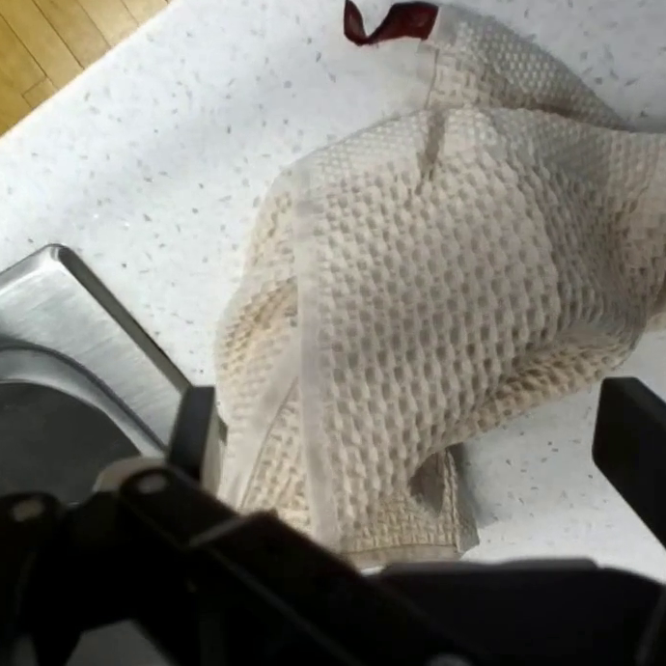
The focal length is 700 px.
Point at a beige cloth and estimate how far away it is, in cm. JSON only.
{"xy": [502, 233], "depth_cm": 19.1}
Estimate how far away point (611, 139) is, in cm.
21.4
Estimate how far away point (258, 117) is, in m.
0.251
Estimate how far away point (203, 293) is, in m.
0.289
